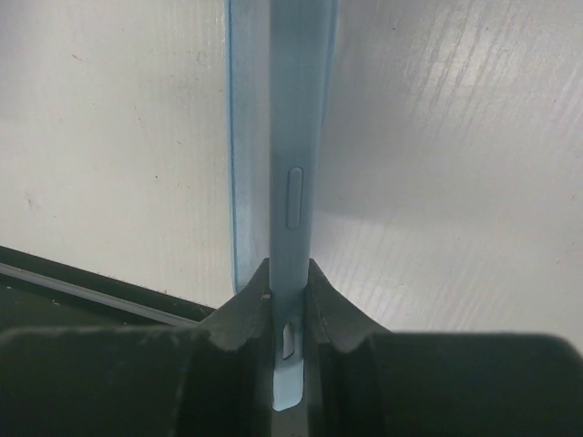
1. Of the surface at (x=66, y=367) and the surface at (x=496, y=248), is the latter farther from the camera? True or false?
True
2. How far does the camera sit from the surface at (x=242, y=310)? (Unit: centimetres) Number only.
8.9
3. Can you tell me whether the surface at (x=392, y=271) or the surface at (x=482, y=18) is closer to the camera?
surface at (x=482, y=18)
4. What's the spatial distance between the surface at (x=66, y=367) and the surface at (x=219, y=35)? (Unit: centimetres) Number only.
14.5
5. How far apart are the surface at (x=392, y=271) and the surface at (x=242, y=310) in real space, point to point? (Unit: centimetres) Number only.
11.1
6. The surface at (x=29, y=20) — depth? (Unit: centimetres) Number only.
16.1
